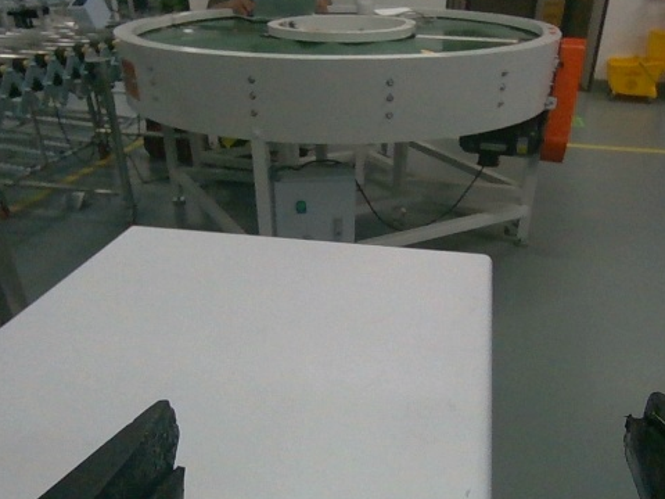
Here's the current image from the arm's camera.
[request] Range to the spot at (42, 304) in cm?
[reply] 63.3
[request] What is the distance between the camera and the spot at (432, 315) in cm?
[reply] 58.2
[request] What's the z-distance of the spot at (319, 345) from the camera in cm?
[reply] 54.3
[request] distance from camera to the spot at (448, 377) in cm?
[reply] 49.2
